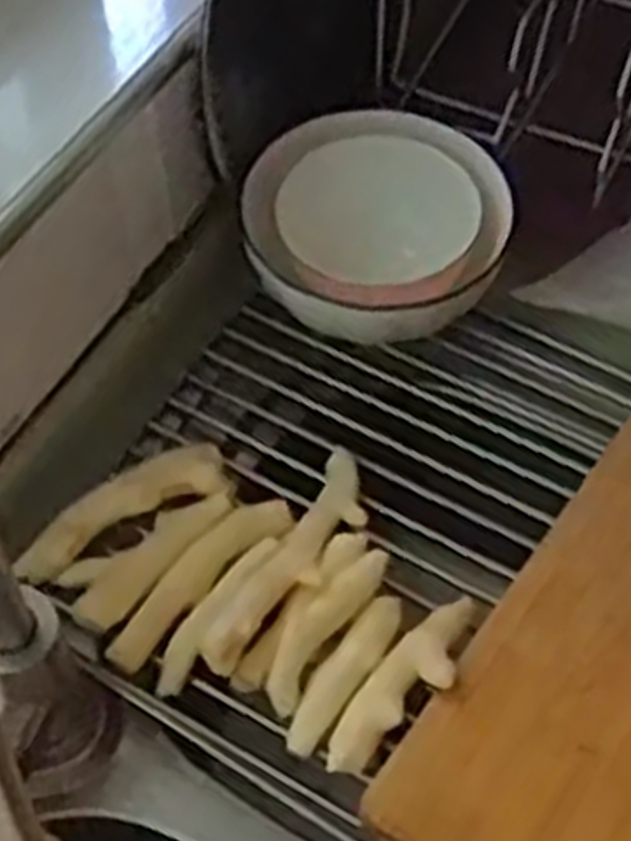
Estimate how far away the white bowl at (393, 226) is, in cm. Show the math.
Edge pixels: (241, 223), (514, 223)
Real span ≈ 15.3 cm
Span in the image = 514 − 241 = 273 px
Focal length ≈ 1280 px
Depth = focal length × real span / span in the image = 1280 × 15.3 / 273 = 71.7 cm
